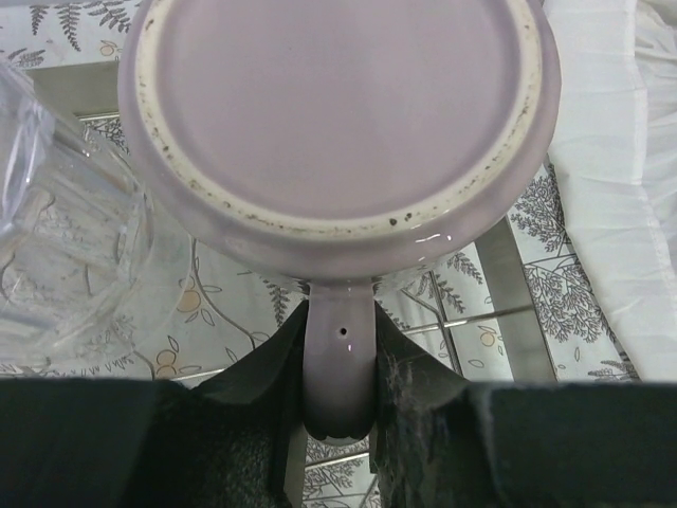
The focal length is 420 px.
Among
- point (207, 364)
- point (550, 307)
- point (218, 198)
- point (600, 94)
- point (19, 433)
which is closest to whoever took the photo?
point (19, 433)

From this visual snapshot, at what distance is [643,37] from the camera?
0.260 meters

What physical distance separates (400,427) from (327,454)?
0.141 meters

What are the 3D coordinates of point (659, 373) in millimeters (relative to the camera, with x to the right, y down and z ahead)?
(160, 58, 207)

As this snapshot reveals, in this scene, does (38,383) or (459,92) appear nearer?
(38,383)

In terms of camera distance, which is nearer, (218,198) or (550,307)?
(218,198)

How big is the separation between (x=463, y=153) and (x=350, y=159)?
0.074 feet

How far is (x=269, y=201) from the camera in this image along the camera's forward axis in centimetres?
7.9

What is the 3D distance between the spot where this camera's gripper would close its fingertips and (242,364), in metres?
0.064

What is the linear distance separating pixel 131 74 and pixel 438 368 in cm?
8.6

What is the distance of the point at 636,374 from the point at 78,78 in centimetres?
35.3

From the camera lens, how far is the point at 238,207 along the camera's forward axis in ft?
0.255

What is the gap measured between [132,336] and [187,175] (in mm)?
155

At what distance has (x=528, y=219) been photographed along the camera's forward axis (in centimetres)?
23.8

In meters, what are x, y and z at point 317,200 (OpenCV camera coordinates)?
(-0.005, -0.011, 0.080)

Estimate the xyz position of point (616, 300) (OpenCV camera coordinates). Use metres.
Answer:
(0.146, 0.022, 0.218)

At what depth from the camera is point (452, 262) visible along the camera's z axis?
22.8 centimetres

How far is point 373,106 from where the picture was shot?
0.278 feet

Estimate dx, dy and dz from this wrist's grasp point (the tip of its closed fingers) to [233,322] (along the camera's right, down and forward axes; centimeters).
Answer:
(-5.4, 1.3, 5.9)

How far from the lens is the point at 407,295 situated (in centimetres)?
22.0

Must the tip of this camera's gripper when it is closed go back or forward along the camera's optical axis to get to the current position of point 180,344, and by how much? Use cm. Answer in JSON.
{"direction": "forward", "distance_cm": 5.4}

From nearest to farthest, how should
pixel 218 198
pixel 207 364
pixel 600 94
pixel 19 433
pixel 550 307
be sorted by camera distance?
1. pixel 19 433
2. pixel 218 198
3. pixel 207 364
4. pixel 550 307
5. pixel 600 94

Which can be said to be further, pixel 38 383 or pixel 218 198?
pixel 218 198

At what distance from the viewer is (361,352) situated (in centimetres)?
9.1

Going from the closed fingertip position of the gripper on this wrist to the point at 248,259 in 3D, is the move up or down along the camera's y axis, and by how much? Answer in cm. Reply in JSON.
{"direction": "up", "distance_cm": 1.8}

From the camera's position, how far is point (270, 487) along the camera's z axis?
0.072 metres

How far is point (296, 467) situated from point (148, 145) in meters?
0.082
